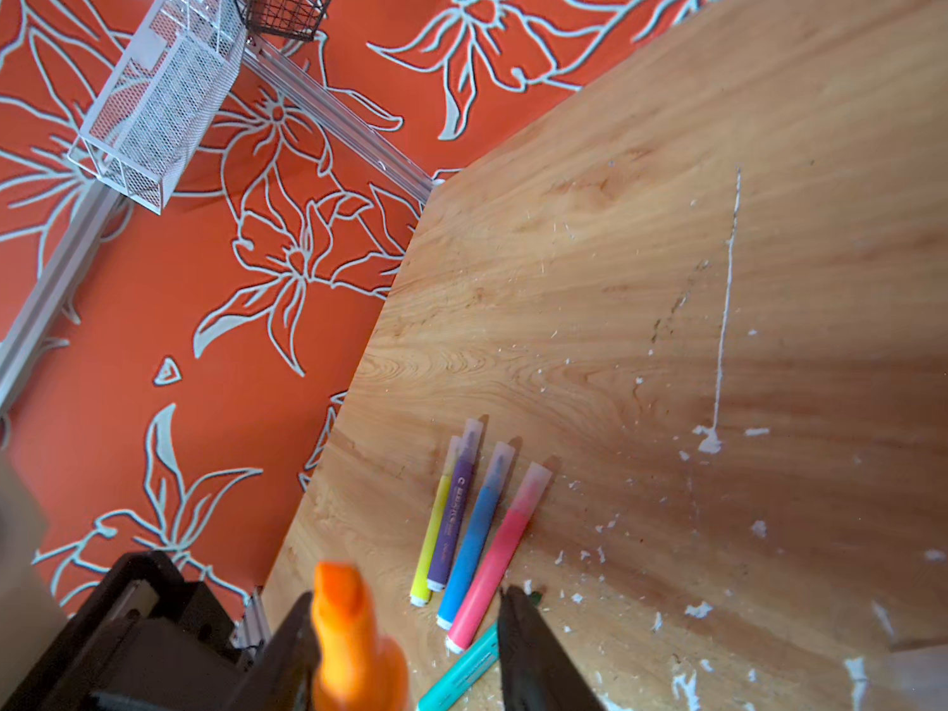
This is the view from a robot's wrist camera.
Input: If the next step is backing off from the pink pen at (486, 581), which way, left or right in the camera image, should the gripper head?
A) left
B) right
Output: A) left
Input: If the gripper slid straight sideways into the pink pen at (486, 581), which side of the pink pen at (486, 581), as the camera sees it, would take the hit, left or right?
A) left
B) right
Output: A) left
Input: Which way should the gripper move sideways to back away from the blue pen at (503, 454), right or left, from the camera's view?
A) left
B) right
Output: A) left
